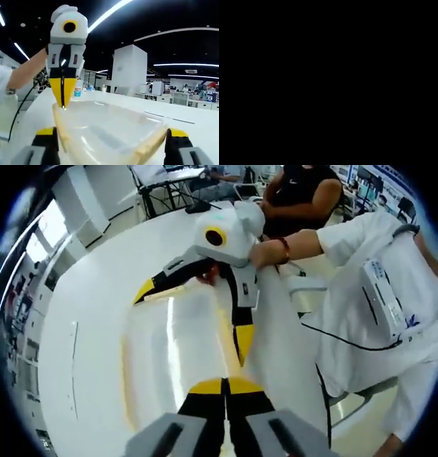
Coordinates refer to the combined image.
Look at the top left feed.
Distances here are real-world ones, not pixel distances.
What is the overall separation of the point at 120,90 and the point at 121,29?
6.689 ft

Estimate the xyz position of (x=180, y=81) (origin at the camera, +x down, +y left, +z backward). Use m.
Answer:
(-0.145, -4.510, -4.447)

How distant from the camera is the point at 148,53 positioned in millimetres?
3836

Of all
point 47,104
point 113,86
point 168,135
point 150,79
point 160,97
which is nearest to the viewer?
point 168,135

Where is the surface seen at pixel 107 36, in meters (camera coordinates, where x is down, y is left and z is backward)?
(-1.756, 0.105, -3.190)

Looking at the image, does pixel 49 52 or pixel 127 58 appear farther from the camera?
pixel 127 58

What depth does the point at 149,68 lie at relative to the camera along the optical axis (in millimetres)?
4976

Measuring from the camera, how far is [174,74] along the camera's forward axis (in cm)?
464.5

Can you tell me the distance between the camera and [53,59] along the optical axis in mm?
135

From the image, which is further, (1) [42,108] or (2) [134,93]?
(2) [134,93]

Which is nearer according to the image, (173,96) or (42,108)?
(42,108)

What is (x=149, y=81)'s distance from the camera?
17.925ft

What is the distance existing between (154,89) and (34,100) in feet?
8.76

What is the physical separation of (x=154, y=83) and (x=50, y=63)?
271.5 cm

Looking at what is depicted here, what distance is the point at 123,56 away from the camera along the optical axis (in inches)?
140.32

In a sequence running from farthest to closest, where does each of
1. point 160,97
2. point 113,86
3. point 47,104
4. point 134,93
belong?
1. point 113,86
2. point 134,93
3. point 160,97
4. point 47,104

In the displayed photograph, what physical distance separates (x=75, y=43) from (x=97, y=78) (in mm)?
5485

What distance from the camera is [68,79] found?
0.13m

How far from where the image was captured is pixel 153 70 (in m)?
5.01

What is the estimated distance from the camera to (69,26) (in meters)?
0.12

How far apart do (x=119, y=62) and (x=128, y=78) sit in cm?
87.9

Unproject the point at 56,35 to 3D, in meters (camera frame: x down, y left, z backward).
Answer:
(-0.087, 0.095, -0.127)

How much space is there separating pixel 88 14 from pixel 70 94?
284.0 centimetres
